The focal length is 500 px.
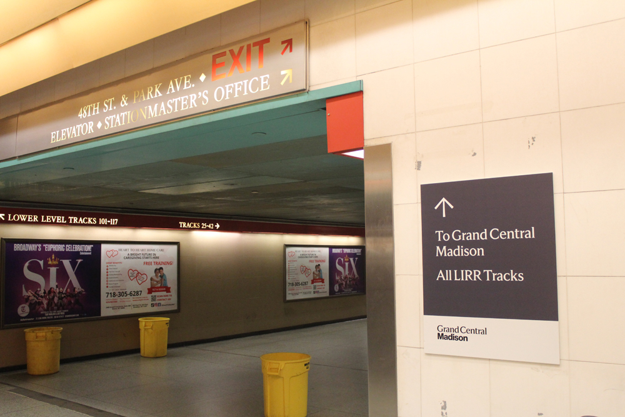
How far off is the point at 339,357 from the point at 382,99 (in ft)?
27.5

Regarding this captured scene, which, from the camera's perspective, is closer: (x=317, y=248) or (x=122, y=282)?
(x=122, y=282)

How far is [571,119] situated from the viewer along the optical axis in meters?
2.44

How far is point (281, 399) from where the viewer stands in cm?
593

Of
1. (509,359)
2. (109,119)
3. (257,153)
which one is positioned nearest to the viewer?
(509,359)

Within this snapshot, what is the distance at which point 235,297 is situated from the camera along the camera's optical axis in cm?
1367

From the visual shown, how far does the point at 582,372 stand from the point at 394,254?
1.08m

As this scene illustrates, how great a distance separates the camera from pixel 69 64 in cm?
449

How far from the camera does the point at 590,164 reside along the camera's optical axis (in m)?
2.39

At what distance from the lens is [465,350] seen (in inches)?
104

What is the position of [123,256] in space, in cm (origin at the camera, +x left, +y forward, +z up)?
(425, 1130, -108)

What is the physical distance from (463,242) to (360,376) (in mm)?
6439

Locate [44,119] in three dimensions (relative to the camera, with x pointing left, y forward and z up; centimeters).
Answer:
(267, 501, 89)

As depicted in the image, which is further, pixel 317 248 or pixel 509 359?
pixel 317 248

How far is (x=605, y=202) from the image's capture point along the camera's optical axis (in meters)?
2.35

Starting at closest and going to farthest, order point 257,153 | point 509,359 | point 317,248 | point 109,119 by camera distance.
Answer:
1. point 509,359
2. point 109,119
3. point 257,153
4. point 317,248

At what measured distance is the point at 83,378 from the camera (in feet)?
28.4

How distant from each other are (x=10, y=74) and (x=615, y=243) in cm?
535

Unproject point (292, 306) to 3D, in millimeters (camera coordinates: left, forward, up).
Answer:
(602, 15375, -3001)

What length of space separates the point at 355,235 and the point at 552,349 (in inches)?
620

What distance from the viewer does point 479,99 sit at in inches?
105

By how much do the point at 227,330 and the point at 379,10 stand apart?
11651 mm
